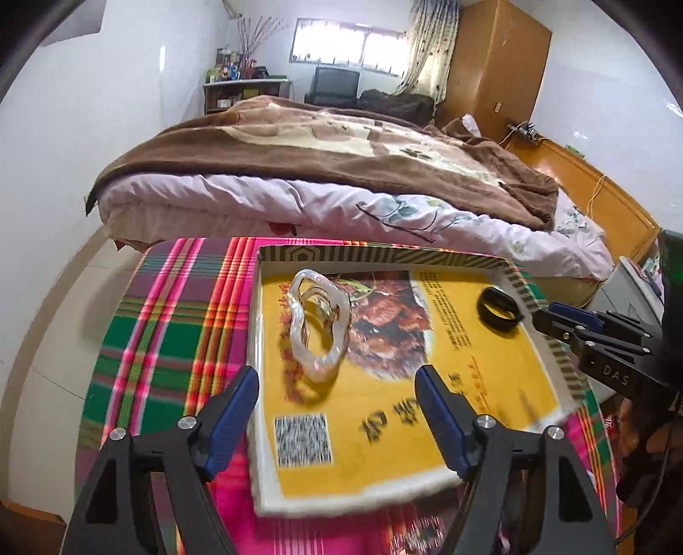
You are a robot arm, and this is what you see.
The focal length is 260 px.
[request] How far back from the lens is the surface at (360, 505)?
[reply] 0.120 m
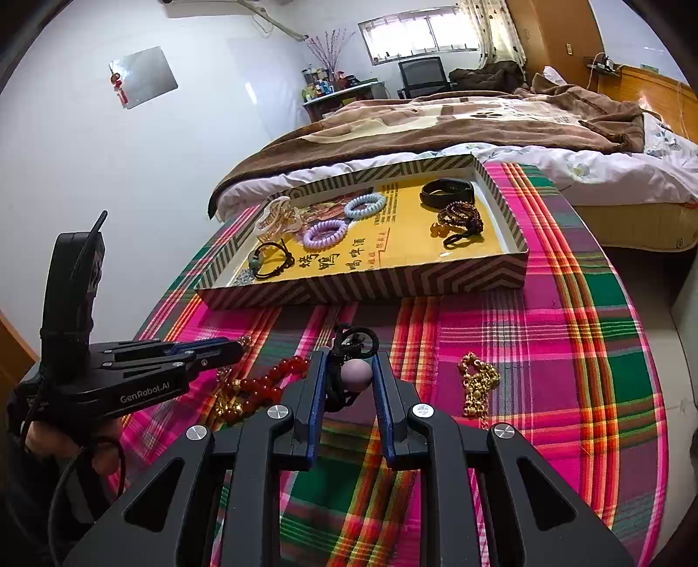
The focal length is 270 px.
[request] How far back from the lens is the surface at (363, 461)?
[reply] 0.130 m
